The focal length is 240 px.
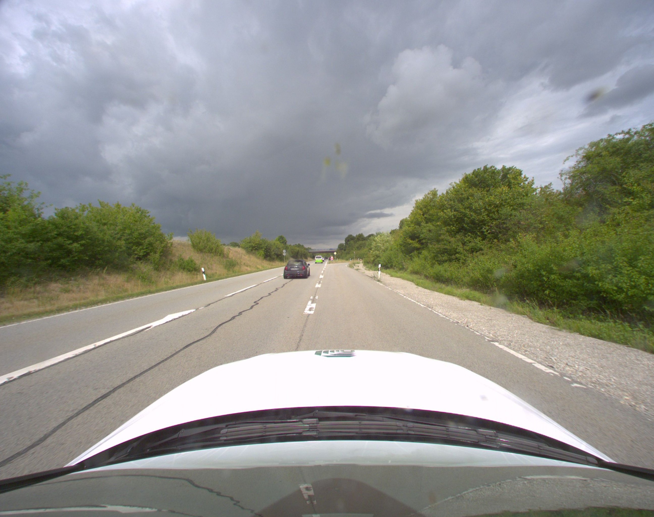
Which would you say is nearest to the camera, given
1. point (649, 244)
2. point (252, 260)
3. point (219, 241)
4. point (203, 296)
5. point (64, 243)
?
point (649, 244)

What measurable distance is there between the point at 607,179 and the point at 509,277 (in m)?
6.59

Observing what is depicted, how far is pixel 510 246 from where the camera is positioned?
1059 centimetres

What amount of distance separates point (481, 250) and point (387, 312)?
8.87m

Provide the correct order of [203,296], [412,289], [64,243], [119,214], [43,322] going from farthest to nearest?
[119,214] → [64,243] → [412,289] → [203,296] → [43,322]

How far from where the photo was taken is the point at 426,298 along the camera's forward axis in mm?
8915

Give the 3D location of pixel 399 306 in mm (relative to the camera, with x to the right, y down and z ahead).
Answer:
(1966, 1428, 7139)

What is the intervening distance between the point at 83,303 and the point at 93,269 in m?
6.55

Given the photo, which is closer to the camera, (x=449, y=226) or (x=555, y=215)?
(x=555, y=215)

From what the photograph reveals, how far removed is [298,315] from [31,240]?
13.8m

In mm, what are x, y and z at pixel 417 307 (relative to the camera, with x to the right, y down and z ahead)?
(2417, 1410, 6899)

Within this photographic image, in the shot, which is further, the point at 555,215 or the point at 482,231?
the point at 482,231

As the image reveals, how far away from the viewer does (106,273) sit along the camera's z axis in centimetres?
1435

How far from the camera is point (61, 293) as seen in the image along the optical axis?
35.9ft

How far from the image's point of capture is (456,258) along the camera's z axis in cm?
1516

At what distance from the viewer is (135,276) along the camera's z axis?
52.2ft

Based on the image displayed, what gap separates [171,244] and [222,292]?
16184 millimetres

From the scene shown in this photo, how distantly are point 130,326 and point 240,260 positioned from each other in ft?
108

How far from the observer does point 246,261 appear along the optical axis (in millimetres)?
39564

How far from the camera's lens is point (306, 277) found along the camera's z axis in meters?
18.2

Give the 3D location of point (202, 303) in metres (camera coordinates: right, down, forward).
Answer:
(-4.37, 1.56, 8.29)

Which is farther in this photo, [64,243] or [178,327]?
[64,243]

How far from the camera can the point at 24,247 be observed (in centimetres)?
1042
